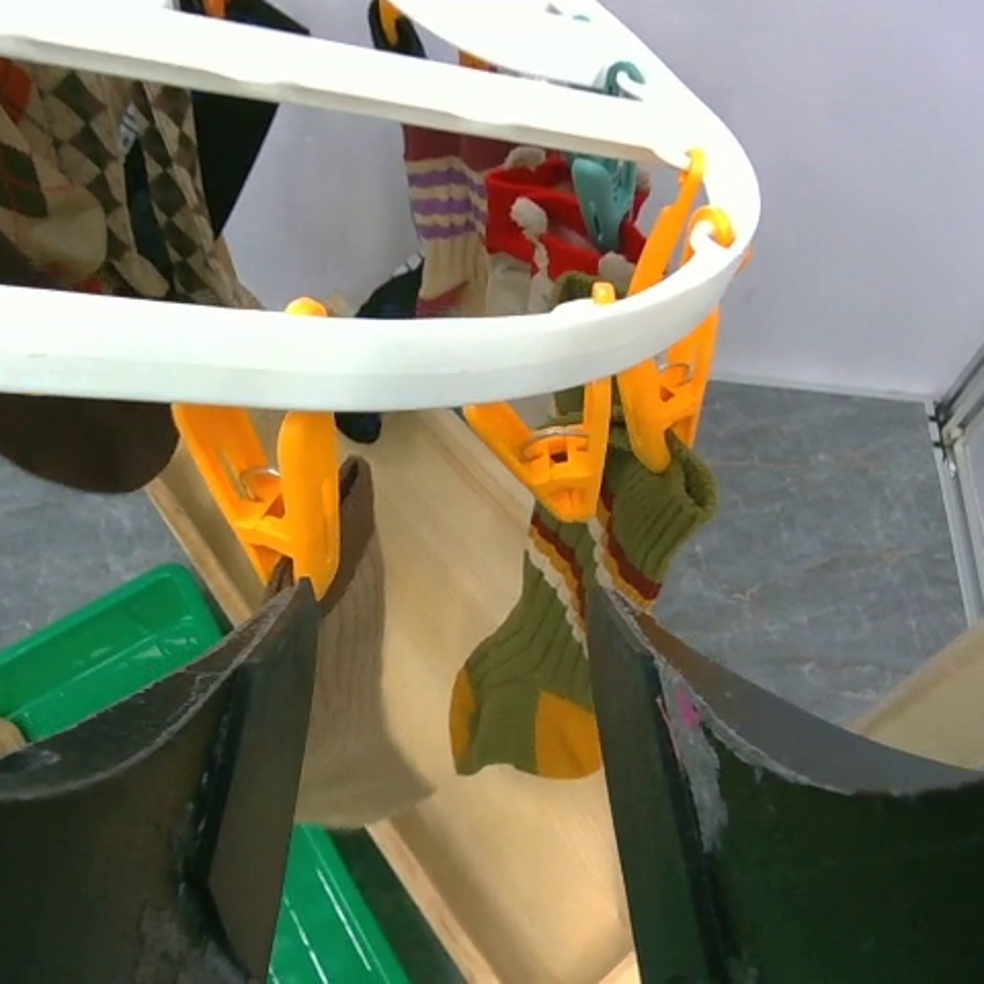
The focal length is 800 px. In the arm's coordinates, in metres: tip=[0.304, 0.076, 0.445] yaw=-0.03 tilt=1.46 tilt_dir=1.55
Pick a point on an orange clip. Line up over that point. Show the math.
Orange clip: at (281, 511)
Going straight down, the gripper lands at: (480, 907)
Error right in the picture ~ -0.033 m
Error up in the picture ~ 0.018 m
Picture right, in the arm's axes = (cos(yaw), sin(yaw)) = (cos(-0.03), sin(-0.03)) = (1.000, -0.030)
Picture up, in the arm's axes = (-sin(yaw), cos(yaw)) = (0.030, 1.000)
Move = error right * picture right + error up * picture up = -0.033 * (1.000, -0.030) + 0.018 * (0.030, 1.000) = (-0.032, 0.019) m
Goal = tip + move = (0.304, 0.076) + (-0.032, 0.019) = (0.272, 0.095) m
Distance to move = sqrt((-0.032)**2 + 0.019**2) = 0.037 m
Lined up before moving (within 0.02 m)? 0.037 >= 0.02, so no
